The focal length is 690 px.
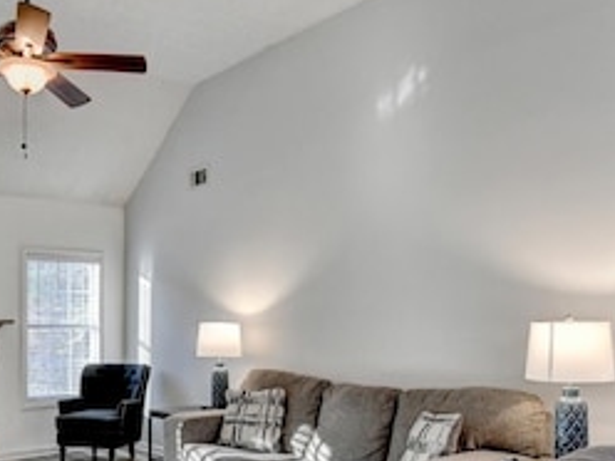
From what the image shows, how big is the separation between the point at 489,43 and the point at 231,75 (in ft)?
7.92

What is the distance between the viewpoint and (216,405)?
5448mm

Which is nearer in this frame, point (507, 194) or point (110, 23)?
point (507, 194)

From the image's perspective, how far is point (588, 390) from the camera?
3883mm

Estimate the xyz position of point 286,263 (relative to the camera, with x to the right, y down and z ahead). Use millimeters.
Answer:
(-195, 275, 5459)

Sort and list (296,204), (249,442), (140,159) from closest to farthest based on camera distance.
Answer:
1. (249,442)
2. (296,204)
3. (140,159)

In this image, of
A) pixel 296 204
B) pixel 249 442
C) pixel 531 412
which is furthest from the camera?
pixel 296 204

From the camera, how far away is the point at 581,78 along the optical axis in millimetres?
4081

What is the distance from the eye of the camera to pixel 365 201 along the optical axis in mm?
4998

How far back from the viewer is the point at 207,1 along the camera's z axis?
4.91 metres

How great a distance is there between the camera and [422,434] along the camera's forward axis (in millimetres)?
3818

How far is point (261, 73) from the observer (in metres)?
5.86

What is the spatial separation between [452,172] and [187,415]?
2461 mm

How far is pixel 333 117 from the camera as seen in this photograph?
207 inches

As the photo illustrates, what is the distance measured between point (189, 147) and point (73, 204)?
1476 mm

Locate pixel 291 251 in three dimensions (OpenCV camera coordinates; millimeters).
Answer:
(-157, 178, 5435)

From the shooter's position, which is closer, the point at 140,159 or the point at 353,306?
the point at 353,306

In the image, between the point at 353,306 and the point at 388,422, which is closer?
the point at 388,422

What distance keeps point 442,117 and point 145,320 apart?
146 inches

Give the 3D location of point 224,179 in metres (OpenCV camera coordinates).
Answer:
(-0.76, -0.43, 6.11)

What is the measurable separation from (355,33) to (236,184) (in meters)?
1.56

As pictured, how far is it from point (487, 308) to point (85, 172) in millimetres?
4216

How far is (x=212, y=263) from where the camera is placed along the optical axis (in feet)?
20.1
